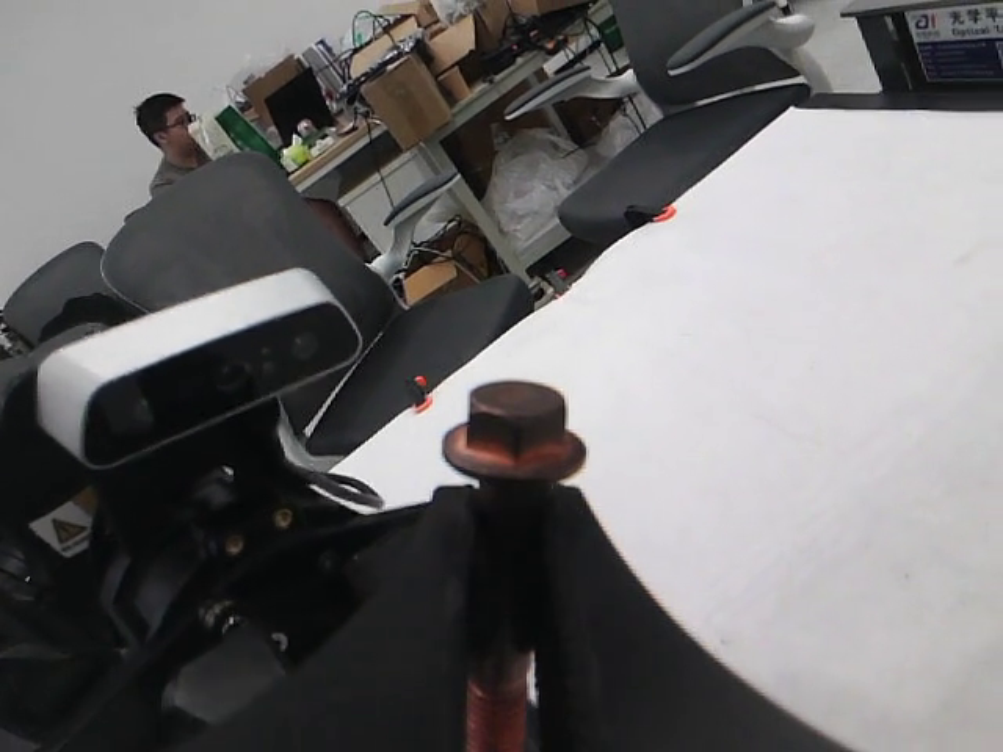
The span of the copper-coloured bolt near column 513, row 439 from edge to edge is 16 millimeters.
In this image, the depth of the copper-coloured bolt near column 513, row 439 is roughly 98 millimeters.
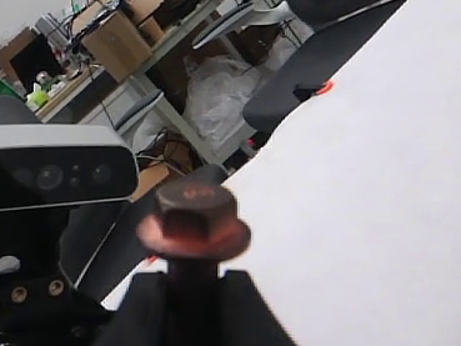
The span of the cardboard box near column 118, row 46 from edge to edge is 192 millimeters.
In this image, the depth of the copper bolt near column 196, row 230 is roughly 96 millimeters.
